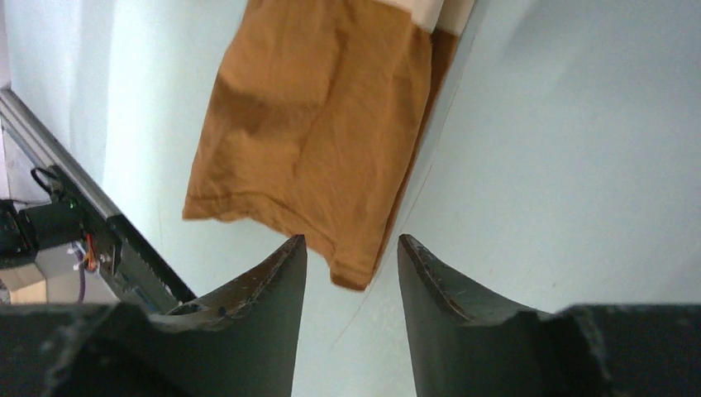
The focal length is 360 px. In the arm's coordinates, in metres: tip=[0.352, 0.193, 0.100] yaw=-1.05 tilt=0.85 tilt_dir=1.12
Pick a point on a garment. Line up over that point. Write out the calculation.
Garment: at (334, 66)
Going straight down, the gripper lands at: (428, 201)
Error right in the image ≈ -0.057 m
Error up in the image ≈ 0.081 m
Image right, in the arm's axes = (cos(yaw), sin(yaw)) = (cos(-1.05), sin(-1.05)) = (0.498, -0.867)
Image up, in the arm's axes = (-sin(yaw), cos(yaw)) = (0.867, 0.498)
Move = error right × image right + error up × image up = -0.057 × (0.498, -0.867) + 0.081 × (0.867, 0.498) = (0.042, 0.090) m
Target = tip + move = (0.352, 0.193) + (0.042, 0.090) = (0.394, 0.283) m
Length of the move = √(0.042² + 0.090²) = 0.099 m
Lined up to begin with (within 0.02 m)? 0.099 ≥ 0.02, so no
